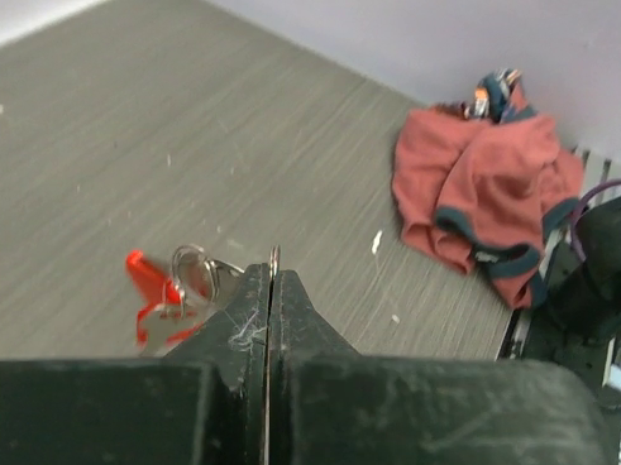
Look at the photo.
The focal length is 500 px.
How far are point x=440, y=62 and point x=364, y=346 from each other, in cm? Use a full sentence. The straight-line distance between point x=440, y=62 and point x=364, y=346 is 47.4 centimeters.
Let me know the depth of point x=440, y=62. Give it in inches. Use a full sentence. The range from the camera to point x=440, y=62 is 28.8 inches.
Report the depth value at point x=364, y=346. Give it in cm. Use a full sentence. From where the picture was taken, point x=364, y=346 is about 44.8 centimeters away.
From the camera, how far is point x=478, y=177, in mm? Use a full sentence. The z-distance from the camera to point x=478, y=177 is 544 millimeters.
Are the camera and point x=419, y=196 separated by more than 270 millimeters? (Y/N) Y.
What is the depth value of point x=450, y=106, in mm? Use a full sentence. Looking through the camera, point x=450, y=106 is about 647 millimeters away.
